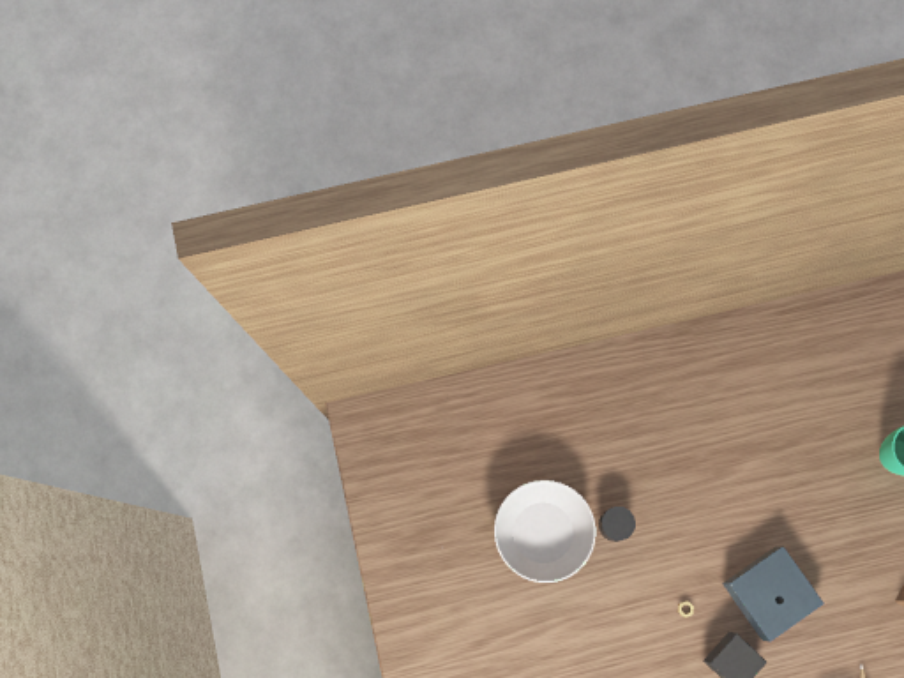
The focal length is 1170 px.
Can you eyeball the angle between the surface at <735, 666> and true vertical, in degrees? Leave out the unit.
90
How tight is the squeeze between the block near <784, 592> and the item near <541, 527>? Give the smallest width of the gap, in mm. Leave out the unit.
124
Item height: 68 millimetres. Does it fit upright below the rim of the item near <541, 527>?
no
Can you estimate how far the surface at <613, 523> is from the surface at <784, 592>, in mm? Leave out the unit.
160
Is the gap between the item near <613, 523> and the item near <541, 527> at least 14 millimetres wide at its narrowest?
no
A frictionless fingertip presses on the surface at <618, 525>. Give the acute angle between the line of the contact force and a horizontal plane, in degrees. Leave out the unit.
90
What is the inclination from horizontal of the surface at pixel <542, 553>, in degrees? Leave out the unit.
2
